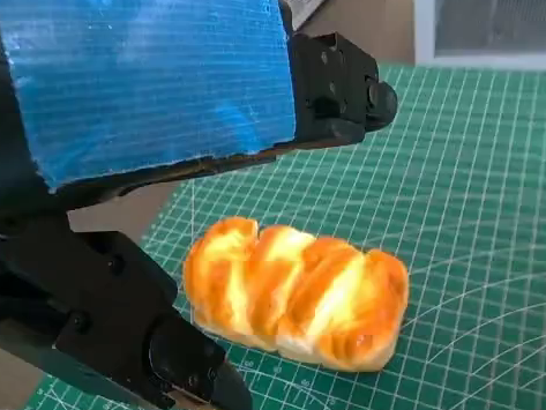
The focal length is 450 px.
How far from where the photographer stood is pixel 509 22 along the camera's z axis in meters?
1.254

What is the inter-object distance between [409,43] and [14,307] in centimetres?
167.6

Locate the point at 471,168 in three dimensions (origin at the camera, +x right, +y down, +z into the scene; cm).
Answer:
(12.1, -2.3, 27.2)

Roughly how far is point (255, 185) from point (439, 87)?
0.496 ft

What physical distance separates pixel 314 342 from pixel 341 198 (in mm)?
114

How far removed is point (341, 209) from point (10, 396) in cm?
91.6

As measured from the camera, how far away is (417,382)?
20.0 centimetres

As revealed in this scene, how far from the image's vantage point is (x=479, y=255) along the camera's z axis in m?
0.233

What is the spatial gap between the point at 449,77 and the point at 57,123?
1.071ft

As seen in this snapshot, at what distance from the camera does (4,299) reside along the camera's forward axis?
0.256 feet

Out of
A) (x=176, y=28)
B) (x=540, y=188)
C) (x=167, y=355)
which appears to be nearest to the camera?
(x=176, y=28)

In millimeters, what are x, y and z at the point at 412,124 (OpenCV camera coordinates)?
(96, -55, 308)

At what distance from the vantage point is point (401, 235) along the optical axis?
253mm

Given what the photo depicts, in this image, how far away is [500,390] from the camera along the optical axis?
18.9 cm

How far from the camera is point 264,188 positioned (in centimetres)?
30.5

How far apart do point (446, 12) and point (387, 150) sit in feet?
4.018

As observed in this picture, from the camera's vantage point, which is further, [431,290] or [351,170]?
[351,170]

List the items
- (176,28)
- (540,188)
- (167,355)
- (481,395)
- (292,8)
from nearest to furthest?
(176,28), (167,355), (481,395), (540,188), (292,8)

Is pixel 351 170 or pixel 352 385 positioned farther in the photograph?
pixel 351 170

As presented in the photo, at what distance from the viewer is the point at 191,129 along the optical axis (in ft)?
0.223

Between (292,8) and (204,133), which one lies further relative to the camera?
(292,8)

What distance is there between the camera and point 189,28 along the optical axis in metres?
0.066

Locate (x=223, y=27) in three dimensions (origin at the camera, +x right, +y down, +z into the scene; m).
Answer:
(-0.008, -0.027, 0.071)
